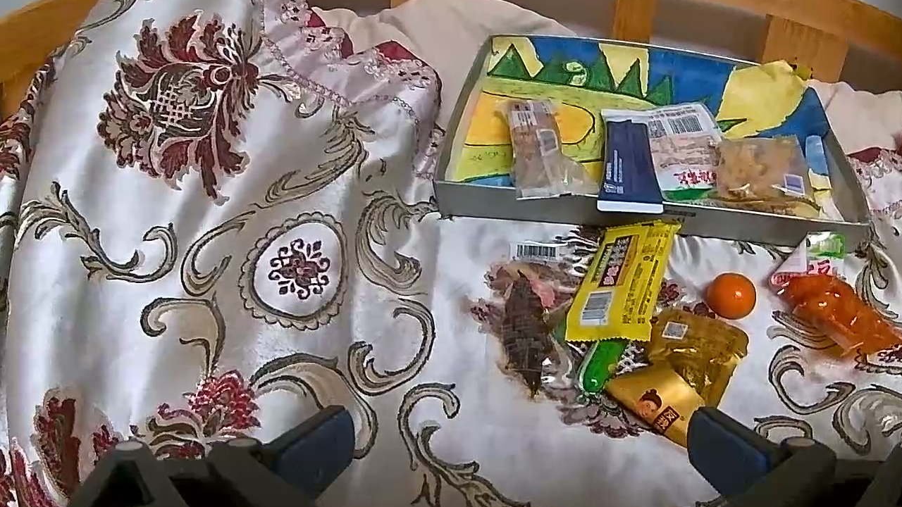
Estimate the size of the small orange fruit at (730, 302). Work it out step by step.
Actual span ≈ 3.2 cm
Opposite edges: (730, 272), (730, 320)
Span in the image = 320 - 272 = 48 px
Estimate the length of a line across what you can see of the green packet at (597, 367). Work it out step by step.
Actual span ≈ 3.5 cm
Opposite edges: (584, 393), (612, 339)
Span in the image = sqrt((612 - 584)^2 + (393 - 339)^2) = 61 px
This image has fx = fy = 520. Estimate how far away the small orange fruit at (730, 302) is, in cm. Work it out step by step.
Depth = focal length * actual span / span in the image = 520 * 3.2 / 48 = 34.7 cm
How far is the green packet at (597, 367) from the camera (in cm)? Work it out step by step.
Depth = focal length * actual span / span in the image = 520 * 3.5 / 61 = 29.8 cm
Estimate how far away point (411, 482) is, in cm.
22.2
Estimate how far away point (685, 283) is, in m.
0.357
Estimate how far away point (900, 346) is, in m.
0.275
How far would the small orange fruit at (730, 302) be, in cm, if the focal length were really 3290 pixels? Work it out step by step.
Depth = focal length * actual span / span in the image = 3290 * 3.2 / 48 = 219.3 cm
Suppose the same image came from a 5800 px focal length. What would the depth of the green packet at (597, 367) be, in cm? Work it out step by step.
Depth = focal length * actual span / span in the image = 5800 * 3.5 / 61 = 332.8 cm
